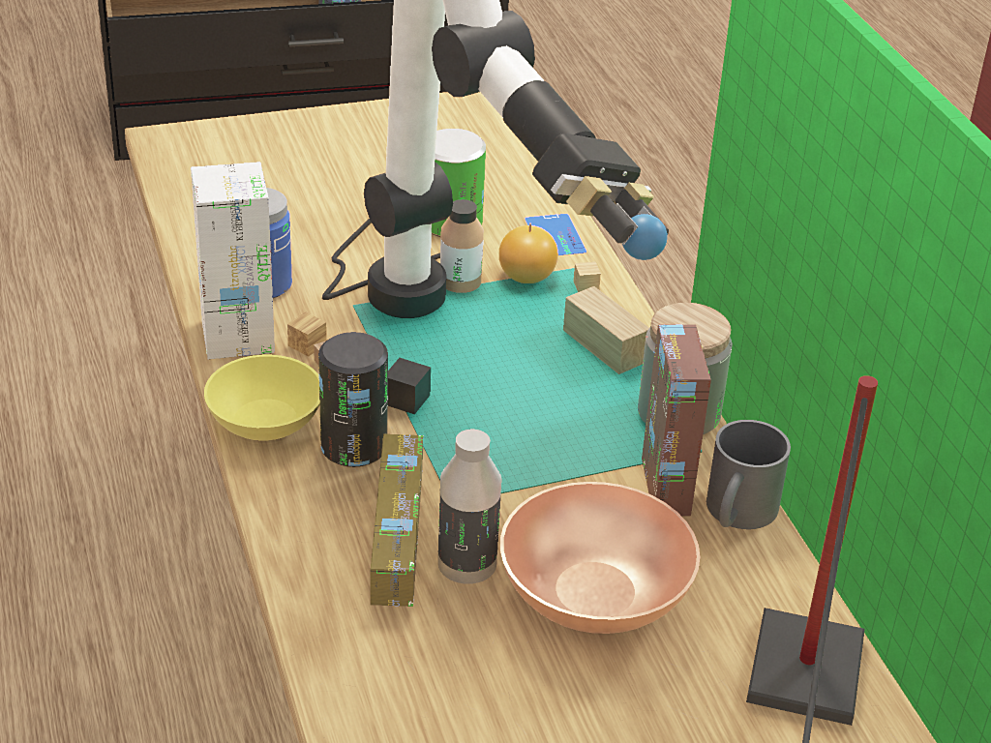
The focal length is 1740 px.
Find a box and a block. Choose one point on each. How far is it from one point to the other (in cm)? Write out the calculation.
Box: at (233, 259), depth: about 176.9 cm
Block: at (408, 385), depth: about 175.8 cm
Offset in the image plane: about 21.9 cm
Depth offset = 176.9 - 175.8 = 1.1 cm
Straight-line distance = sqrt(offset in the image plane^2 + depth offset^2) = sqrt(21.9^2 + 1.1^2) = 21.9 cm
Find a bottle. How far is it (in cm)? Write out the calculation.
Location: (462, 248)
Edge pixels: (462, 199), (462, 292)
Size in pixels = 292 - 199 = 93 px
Real size: about 10.6 cm
Depth = focal length * real size / size in pixels = 1740 * 10.6 / 93 = 198.3 cm
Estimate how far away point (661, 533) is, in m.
1.60
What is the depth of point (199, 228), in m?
1.74
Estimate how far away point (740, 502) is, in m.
1.64
